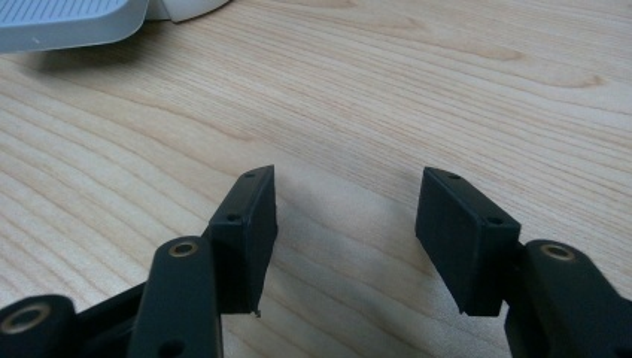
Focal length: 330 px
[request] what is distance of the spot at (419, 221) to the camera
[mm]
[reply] around 106 mm
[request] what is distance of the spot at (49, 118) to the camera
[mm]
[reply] around 132 mm
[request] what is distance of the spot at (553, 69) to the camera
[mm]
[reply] around 142 mm
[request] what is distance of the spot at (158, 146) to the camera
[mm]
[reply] around 125 mm
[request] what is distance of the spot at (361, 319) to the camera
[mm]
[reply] around 95 mm
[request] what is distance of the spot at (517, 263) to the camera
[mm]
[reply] around 66 mm
